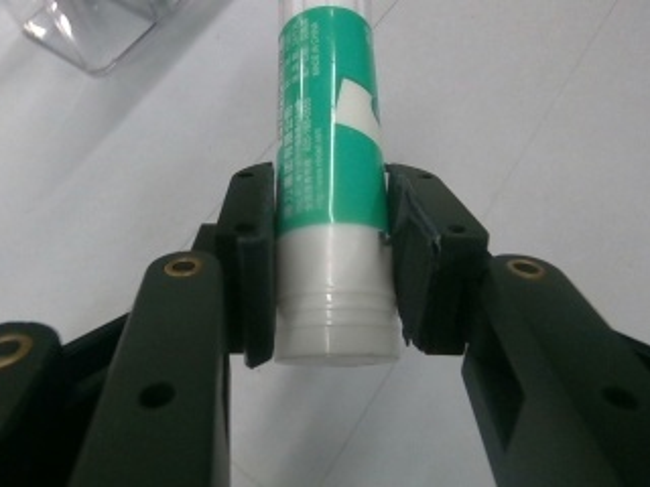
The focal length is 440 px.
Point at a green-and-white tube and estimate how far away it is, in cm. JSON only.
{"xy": [338, 329], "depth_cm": 8.2}
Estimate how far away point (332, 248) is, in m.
0.084
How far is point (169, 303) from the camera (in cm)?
6.7
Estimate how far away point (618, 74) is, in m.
0.206
